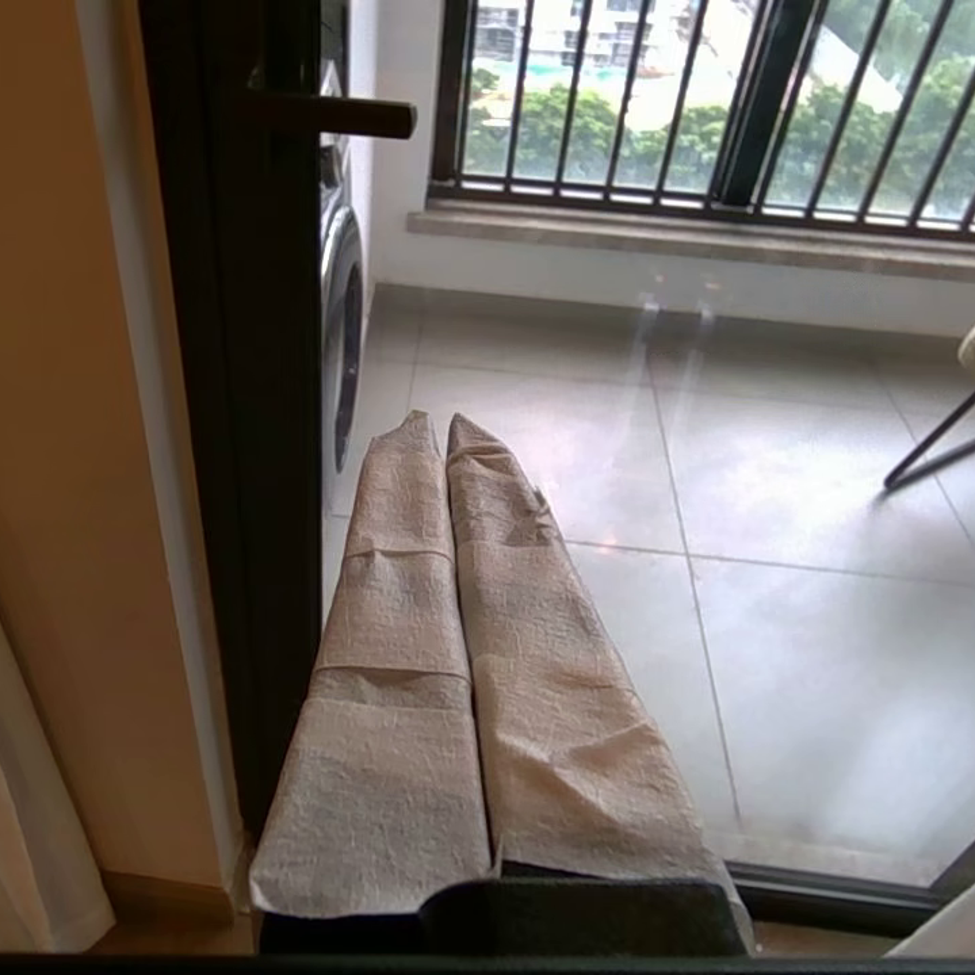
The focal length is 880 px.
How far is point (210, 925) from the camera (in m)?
1.135
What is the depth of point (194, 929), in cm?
113.4
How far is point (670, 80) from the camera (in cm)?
189.6
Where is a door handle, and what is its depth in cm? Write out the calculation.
Position in the image: (337, 114)
Opposite edges: (238, 108), (415, 122)
Apparent size = sqrt((415 - 238)^2 + (122 - 108)^2) = 178 px
Actual size ≈ 10.1 cm
Distance = focal length * actual size / apparent size = 880 * 10.1 / 178 = 49.9 cm
